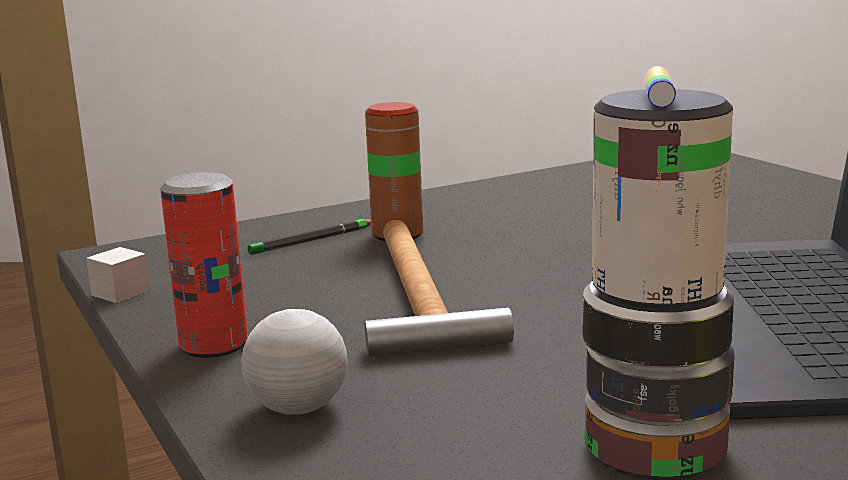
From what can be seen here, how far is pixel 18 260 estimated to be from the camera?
4011mm

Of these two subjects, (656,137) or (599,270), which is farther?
(599,270)

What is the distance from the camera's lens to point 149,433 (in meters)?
2.634

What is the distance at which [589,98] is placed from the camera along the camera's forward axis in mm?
3439

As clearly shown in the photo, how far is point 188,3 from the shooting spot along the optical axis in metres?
3.582

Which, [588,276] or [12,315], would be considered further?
[12,315]

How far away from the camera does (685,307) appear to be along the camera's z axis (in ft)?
1.880

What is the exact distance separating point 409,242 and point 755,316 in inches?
12.65

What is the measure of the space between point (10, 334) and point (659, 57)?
2245 mm

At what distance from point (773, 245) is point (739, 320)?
0.193 meters

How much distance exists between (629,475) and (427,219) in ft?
1.818

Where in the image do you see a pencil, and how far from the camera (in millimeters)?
(307,236), 1061 millimeters

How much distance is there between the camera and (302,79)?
11.786 ft

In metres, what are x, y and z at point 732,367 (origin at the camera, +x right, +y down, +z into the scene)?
(0.177, 0.073, 0.602)

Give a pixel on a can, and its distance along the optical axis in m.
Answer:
[660, 198], 0.550 m

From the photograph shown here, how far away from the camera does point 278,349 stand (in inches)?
26.18

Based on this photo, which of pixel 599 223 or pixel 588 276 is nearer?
pixel 599 223

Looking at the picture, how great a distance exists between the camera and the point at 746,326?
2.569 feet

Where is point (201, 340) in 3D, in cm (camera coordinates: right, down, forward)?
(-16.7, 7.6, 78.7)
